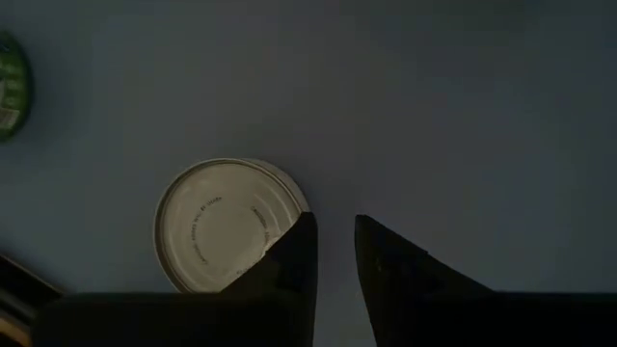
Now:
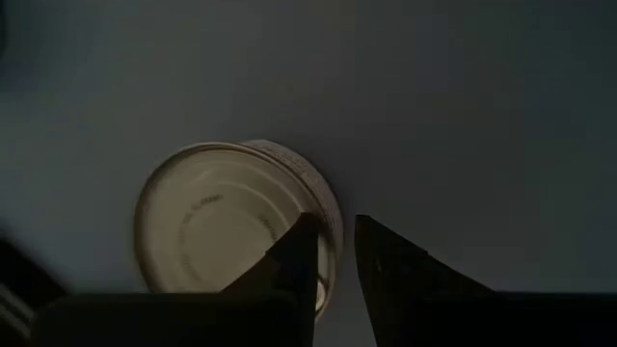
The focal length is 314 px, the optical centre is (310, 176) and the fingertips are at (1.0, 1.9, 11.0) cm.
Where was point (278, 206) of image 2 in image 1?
[267, 200]
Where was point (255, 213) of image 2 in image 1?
[248, 206]
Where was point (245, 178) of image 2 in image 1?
[243, 184]
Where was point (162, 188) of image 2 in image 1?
[178, 194]
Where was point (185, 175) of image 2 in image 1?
[196, 184]
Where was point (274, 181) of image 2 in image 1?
[265, 185]
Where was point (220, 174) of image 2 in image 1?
[222, 182]
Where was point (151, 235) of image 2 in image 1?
[169, 231]
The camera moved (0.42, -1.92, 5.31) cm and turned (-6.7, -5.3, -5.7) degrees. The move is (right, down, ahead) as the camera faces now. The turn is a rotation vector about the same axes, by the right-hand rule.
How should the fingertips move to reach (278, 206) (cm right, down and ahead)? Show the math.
In image 1: (267, 200)
Lens distortion: small
Corrected for the turn = (267, 200) rotated by (6.7, 5.3, 5.7) degrees = (296, 160)
Disparity in y = 160 - 206 = -46 px
Pixels from centre = 160 - 176 = -16 px
Depth = (focal length × move down - pixels from centre × move ahead) / disparity = (314 × (-1.92) - (-16) × 5.31) / (-46) = (-602.88 - (-84.96)) / (-46) = -517.92 / (-46) = 11.3 cm
Right of the camera = (x - centre x) × depth / focal length = (278 - 310) × 11.3 / 314 = -1.2 cm
Down from the camera = (y - centre y) × depth / focal length = (206 - 176) × 11.3 / 314 = 1.1 cm
From the fingertips = (right, down, depth) - fingertips = (-1.2, 1.1, 11.3) - (1.0, 1.9, 11.0) = (-2.2, -0.8, 0.3) cm
Between the fingers? maybe
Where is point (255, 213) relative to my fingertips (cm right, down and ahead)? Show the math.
In image 1: (248, 206)
Lens distortion: small
Corrected for the turn = (248, 206) rotated by (6.7, 5.3, 5.7) degrees = (277, 164)
Disparity in y = 164 - 213 = -49 px
Pixels from centre = 164 - 176 = -12 px
Depth = (focal length × move down - pixels from centre × move ahead) / disparity = (314 × (-1.92) - (-12) × 5.31) / (-49) = (-602.88 - (-63.72)) / (-49) = -539.16 / (-49) = 11.0 cm
Right of the camera = (x - centre x) × depth / focal length = (255 - 310) × 11.0 / 314 = -1.9 cm
Down from the camera = (y - centre y) × depth / focal length = (213 - 176) × 11.0 / 314 = 1.3 cm
From the fingertips = (right, down, depth) - fingertips = (-1.9, 1.3, 11.0) - (1.0, 1.9, 11.0) = (-2.9, -0.6, 0.0) cm
Between the fingers? maybe
